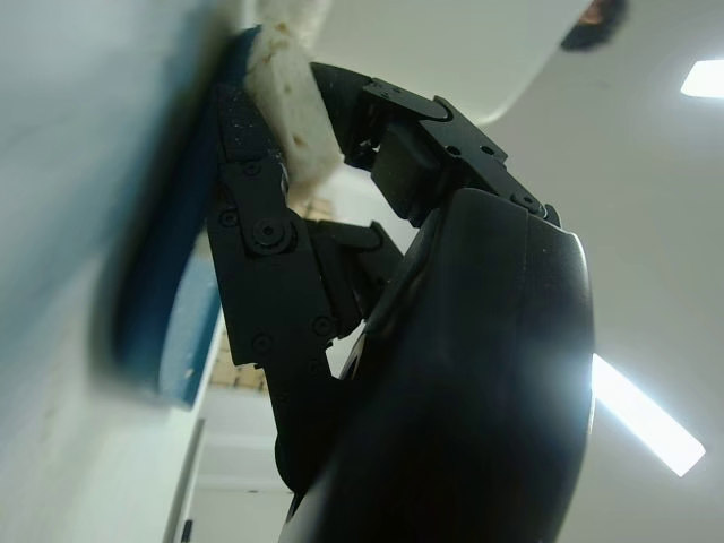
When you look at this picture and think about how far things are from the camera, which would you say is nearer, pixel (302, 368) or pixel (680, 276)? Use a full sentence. Looking at pixel (302, 368) and pixel (680, 276), the camera sits closer to pixel (302, 368).
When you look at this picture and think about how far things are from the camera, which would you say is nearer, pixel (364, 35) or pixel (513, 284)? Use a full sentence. Looking at pixel (364, 35) and pixel (513, 284), the camera sits closer to pixel (513, 284).
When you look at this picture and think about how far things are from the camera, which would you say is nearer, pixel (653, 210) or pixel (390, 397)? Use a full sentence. Looking at pixel (653, 210) and pixel (390, 397), the camera sits closer to pixel (390, 397).
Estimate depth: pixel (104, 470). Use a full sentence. From the look of it, pixel (104, 470) is 13.3 cm from the camera.
